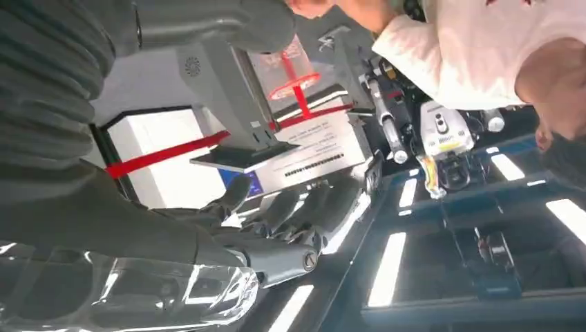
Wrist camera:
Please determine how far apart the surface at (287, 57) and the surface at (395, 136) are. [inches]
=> 67.8 inches
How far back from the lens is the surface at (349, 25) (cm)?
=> 331.7 centimeters
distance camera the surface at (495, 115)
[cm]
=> 178.7 centimeters
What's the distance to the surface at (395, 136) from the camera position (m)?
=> 2.022 meters
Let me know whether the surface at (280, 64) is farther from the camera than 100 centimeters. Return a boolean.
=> false
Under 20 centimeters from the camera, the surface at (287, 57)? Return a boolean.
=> false
